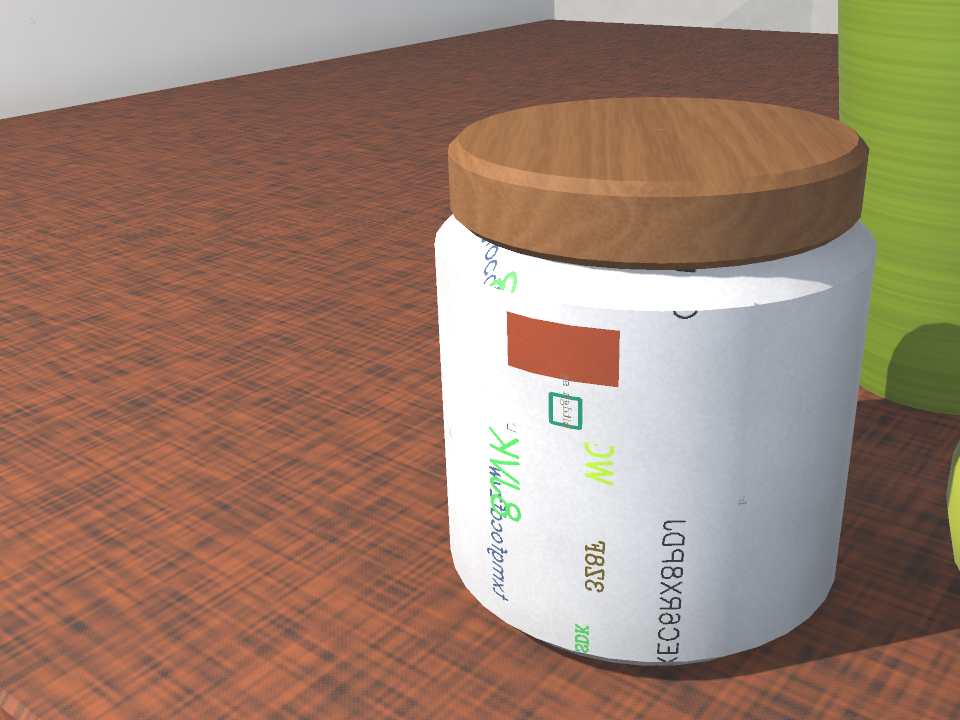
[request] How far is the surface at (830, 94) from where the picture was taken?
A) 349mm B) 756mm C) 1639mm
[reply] B
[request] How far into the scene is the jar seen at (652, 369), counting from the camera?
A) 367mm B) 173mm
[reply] B
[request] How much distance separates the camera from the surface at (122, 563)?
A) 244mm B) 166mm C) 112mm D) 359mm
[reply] A
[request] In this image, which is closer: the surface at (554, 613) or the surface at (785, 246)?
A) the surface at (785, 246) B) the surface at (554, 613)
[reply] A
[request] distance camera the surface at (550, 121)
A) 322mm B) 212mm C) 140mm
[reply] B
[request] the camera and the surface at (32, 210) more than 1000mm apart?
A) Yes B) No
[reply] B
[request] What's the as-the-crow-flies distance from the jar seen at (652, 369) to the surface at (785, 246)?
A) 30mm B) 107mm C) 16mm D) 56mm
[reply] A
